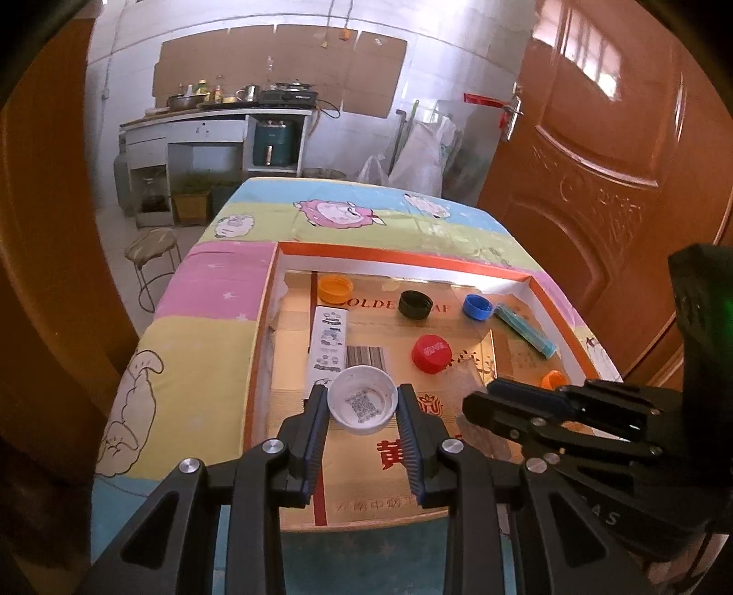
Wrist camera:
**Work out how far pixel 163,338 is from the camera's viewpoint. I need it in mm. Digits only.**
176

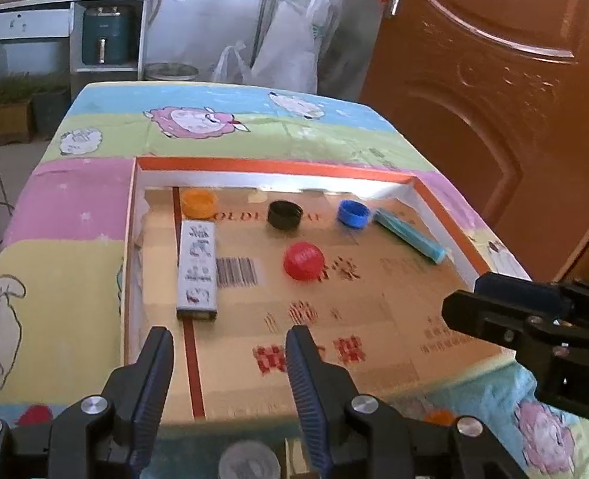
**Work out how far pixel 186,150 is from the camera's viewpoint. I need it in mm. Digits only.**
373

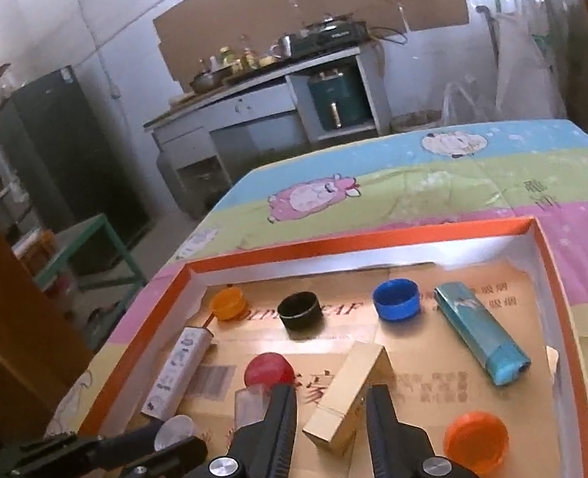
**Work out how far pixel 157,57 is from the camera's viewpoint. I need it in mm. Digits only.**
2192

